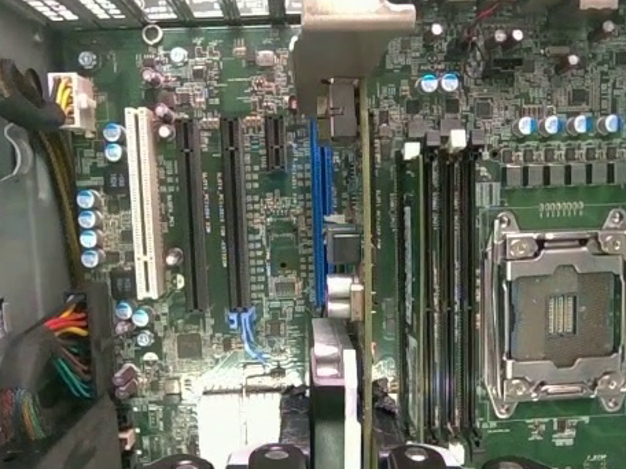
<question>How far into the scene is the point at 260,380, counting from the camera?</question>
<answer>262 millimeters</answer>
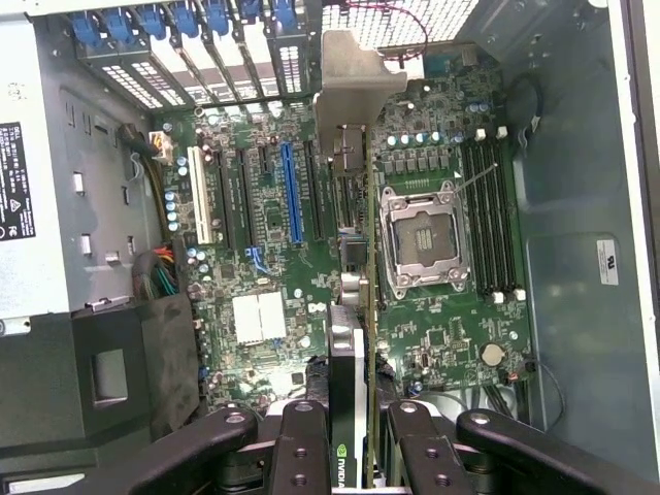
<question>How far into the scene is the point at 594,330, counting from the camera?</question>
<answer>287 millimeters</answer>
